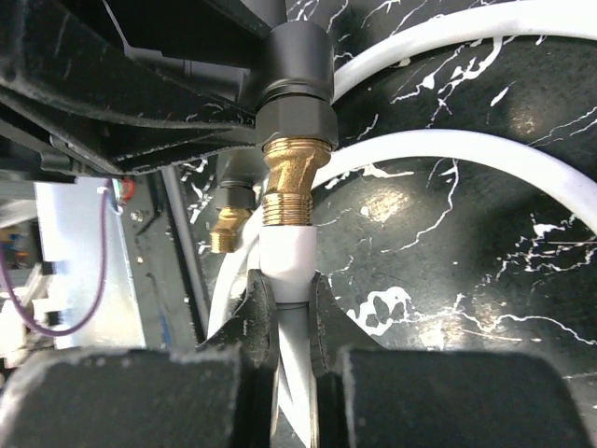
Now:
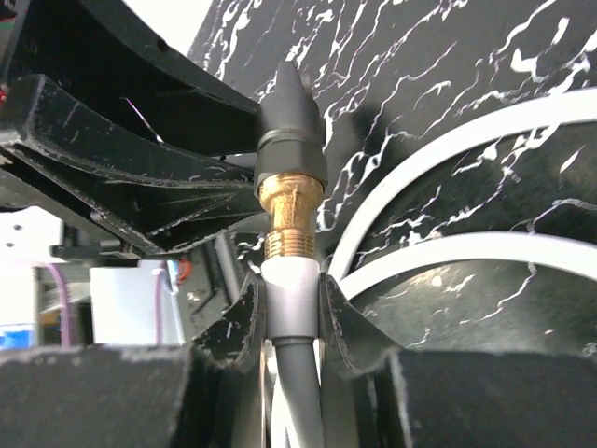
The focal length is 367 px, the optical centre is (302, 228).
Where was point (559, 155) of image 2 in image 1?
[491, 89]
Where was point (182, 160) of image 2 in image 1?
moved
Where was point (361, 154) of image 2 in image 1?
hidden
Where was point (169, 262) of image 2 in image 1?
[114, 181]
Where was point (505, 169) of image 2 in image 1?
[440, 100]
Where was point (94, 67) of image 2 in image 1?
out of view
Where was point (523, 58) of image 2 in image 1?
out of view
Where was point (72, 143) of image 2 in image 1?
moved
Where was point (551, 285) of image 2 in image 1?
[465, 219]
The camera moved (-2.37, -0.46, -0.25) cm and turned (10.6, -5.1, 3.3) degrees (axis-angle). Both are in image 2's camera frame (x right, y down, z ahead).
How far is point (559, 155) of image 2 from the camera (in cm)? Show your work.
In image 1: (491, 89)
Lens distortion: small
Corrected for the turn = (491, 89) rotated by (-10.6, 5.1, -3.3) degrees = (516, 146)
Parallax in x = 516 - 559 = -43 px
Pixels from centre = 516 - 302 = 214 px
Depth = (focal length * move right - pixels from centre * move ahead) / parallax = (367 * (-2.37) - 214 * (-0.25)) / (-43) = (-869.79 - (-53.5)) / (-43) = -816.29 / (-43) = 19.0 cm
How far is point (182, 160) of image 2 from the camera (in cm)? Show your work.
In image 1: it moved, so can't triangulate
Depth by eye: about 14.2 cm
